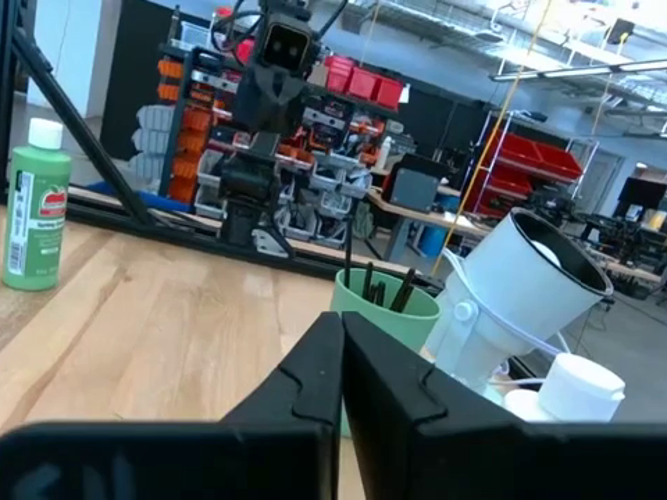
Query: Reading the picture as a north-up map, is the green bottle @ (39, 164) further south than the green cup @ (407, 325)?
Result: no
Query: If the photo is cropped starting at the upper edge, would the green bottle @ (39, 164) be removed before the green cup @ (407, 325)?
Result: yes
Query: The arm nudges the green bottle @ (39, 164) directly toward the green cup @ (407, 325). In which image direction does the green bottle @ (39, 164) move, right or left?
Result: right
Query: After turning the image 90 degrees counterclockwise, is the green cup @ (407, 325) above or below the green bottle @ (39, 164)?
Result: above
